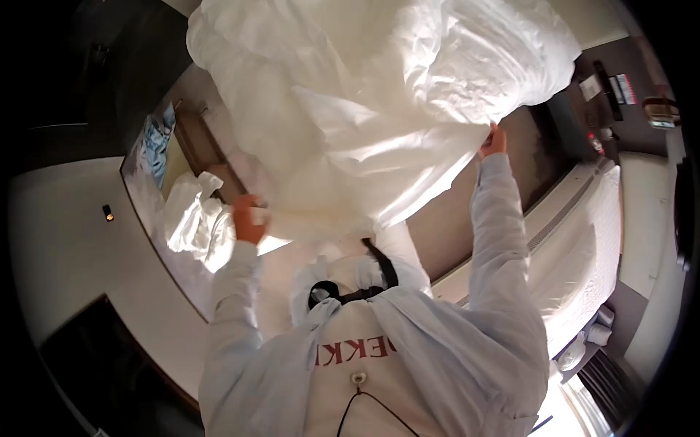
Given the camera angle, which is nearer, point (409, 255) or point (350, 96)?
point (350, 96)

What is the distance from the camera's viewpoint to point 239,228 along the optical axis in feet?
1.518

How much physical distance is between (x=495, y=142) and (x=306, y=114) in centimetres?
46.5

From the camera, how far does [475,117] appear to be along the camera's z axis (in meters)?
0.640

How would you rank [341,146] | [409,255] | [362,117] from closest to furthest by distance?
[362,117] < [341,146] < [409,255]

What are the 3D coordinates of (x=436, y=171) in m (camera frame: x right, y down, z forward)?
(0.194, -0.097, 0.478)

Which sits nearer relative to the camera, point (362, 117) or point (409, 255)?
point (362, 117)

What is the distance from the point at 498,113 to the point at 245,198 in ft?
2.995

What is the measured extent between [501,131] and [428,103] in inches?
11.58

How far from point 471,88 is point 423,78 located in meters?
0.186

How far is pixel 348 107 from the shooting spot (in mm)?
465

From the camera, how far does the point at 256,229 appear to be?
0.477 metres

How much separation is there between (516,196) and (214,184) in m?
1.225

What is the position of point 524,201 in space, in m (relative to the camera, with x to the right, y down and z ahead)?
(1.206, -0.093, 1.213)

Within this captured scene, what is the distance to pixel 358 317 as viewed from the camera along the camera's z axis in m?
0.285

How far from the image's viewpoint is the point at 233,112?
0.692 metres

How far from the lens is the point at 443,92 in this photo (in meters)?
0.619

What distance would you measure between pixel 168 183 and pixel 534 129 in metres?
2.474

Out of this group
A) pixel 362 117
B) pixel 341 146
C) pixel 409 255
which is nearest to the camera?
pixel 362 117

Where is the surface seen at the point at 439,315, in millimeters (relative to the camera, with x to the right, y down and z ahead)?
(109, 124, 240)

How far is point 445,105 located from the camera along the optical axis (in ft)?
2.052

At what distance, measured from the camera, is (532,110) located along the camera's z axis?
1.175 m
